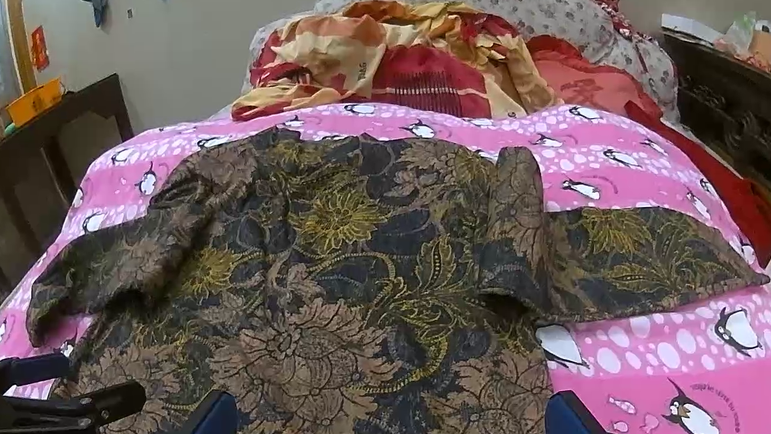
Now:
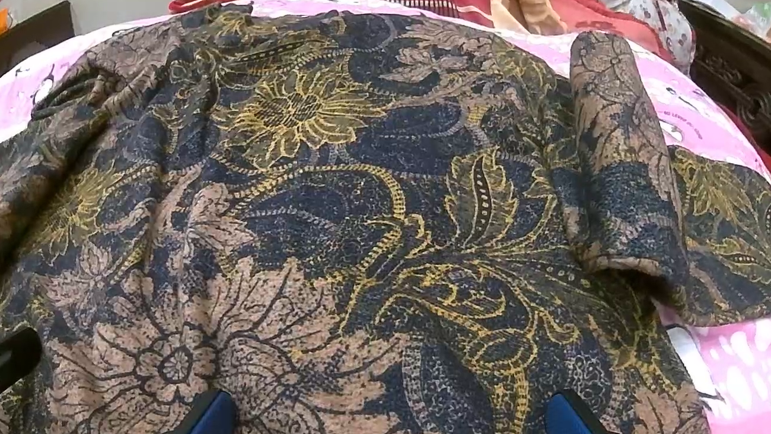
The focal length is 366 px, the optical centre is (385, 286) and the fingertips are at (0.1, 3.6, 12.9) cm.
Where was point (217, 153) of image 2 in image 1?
[297, 246]
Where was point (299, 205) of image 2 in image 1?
[343, 274]
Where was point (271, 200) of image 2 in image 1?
[329, 272]
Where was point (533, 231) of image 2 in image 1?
[461, 280]
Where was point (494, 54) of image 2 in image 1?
[456, 167]
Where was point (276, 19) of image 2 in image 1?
[318, 144]
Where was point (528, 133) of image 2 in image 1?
[467, 222]
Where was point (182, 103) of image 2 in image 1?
[267, 210]
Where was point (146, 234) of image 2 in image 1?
[264, 289]
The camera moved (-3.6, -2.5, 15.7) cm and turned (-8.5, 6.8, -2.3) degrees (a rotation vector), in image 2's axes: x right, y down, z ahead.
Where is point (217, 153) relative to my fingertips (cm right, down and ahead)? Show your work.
Same point in image 1: (297, 246)
Lens distortion: too large to triangulate
Estimated depth ≈ 16.0 cm
Right of the camera ≈ -8.4 cm
Down from the camera ≈ -6.6 cm
Offset = (right, down, depth) - fingertips = (-8.4, -6.6, 16.0) - (0.1, 3.6, 12.9) = (-8.5, -10.2, 3.1) cm
If I closed now, would that point be between the fingertips? no
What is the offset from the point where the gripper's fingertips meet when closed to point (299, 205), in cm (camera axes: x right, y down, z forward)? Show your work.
Same point in image 1: (343, 274)
Lens distortion: too large to triangulate
Estimated depth ≈ 14.5 cm
Right of the camera ≈ -3.6 cm
Down from the camera ≈ -3.3 cm
Offset = (right, down, depth) - fingertips = (-3.6, -3.3, 14.5) - (0.1, 3.6, 12.9) = (-3.7, -6.9, 1.6) cm
If I closed now, would that point be between the fingertips? no
